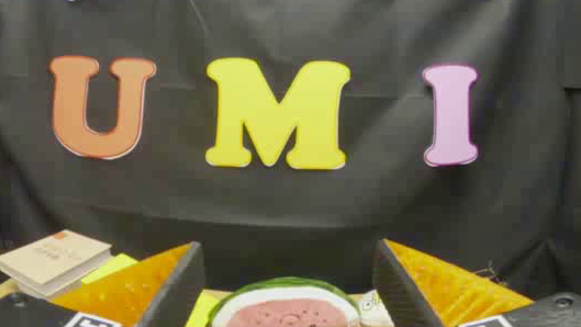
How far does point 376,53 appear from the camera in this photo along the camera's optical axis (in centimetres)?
83.0

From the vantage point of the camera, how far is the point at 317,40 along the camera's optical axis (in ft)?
2.692

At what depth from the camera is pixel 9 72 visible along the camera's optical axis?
2.604ft

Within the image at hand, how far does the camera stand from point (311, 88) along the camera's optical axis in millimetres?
843

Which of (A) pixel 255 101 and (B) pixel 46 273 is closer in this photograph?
(B) pixel 46 273

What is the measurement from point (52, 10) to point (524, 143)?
4.858 feet

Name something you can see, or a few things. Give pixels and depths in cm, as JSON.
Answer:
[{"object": "watermelon-slice plush", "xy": [285, 309], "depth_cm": 62.7}]

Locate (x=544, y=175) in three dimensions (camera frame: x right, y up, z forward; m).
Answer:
(0.755, -0.087, 0.873)

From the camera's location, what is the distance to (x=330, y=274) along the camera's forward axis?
911 mm

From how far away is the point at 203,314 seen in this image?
2.182 feet

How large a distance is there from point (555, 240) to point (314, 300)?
0.805 metres

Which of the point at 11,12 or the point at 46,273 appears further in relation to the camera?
the point at 11,12

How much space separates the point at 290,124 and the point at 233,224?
321 millimetres

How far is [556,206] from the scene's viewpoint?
34.80 inches

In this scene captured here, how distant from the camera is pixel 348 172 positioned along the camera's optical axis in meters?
0.871

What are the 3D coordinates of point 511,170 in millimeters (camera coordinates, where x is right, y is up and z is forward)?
(626, -57, 879)

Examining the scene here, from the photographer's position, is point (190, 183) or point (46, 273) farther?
point (190, 183)

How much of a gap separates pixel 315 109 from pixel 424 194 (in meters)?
0.385
